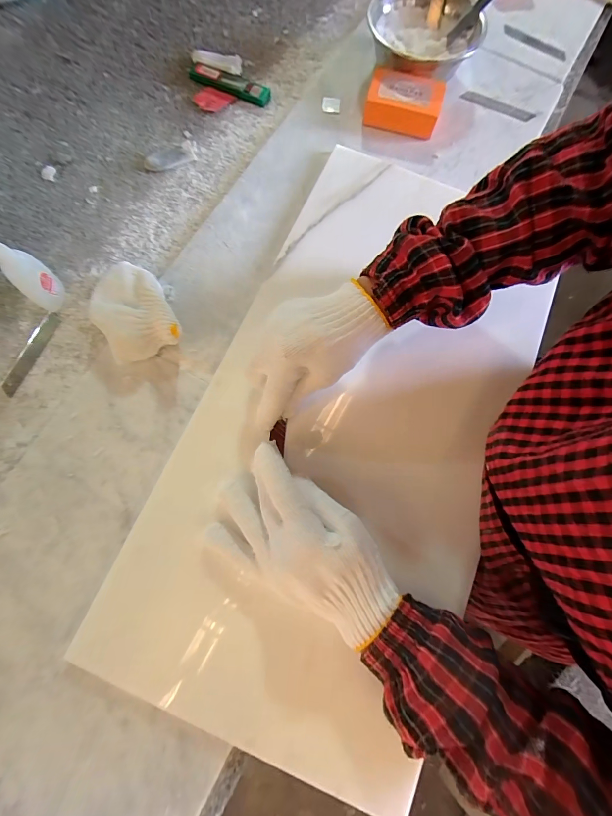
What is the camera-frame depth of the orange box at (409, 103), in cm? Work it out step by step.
Edges: (366, 95), (440, 112)
True size across the view ≈ 9.8 cm
Apparent size = √((440 − 366)² + (112 − 95)²) = 76 px
Focal length ≈ 340 px
Depth = focal length × true size / apparent size = 340 × 9.8 / 76 = 43.8 cm
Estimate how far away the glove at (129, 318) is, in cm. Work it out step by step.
Edges: (107, 269), (155, 356)
True size across the view ≈ 10.4 cm
Apparent size = √((155 − 107)² + (356 − 269)²) = 99 px
Depth = focal length × true size / apparent size = 340 × 10.4 / 99 = 35.7 cm
